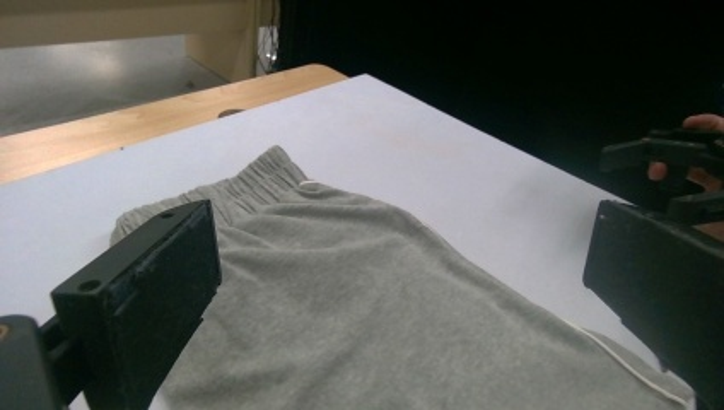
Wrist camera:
please estimate depth for the surface at (579, 328)
Answer in m. Digits only.
Answer:
0.28
In this picture, how far from the camera is the surface at (528, 392)? Answer in m. Digits only.
Answer:
0.25
What's the depth of the surface at (311, 386) in this frame? Answer in m. Digits only.
Answer:
0.20
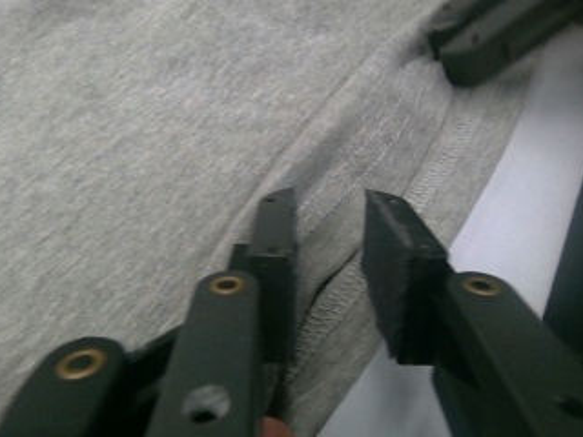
please estimate depth for the surface at (17, 303)
Answer in m. Digits only.
Answer:
0.10
In this picture, how far from the camera is the surface at (512, 124)? Answer in m. Digits only.
Answer:
0.15
What's the depth of the surface at (84, 182) in this frame? Answer in m. Digits only.
Answer:
0.12
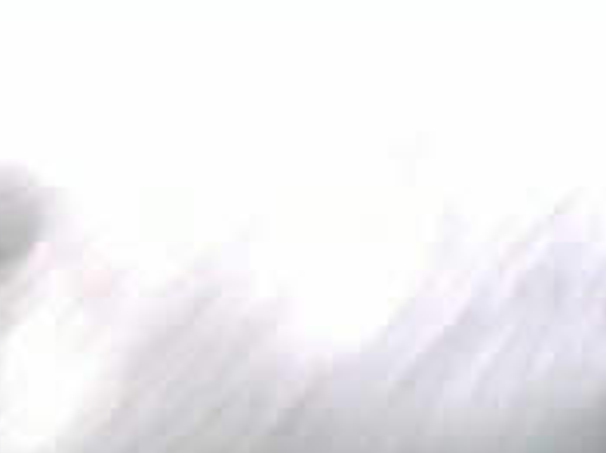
please estimate depth for the surface at (403, 371)
Answer in m. Digits only.
Answer:
0.08
In this picture, how far from the camera is the surface at (514, 368)? Answer in m. Digits only.
Answer:
0.08
What's the depth of the surface at (240, 427) in this frame? Answer in m. Digits only.
Answer:
0.08
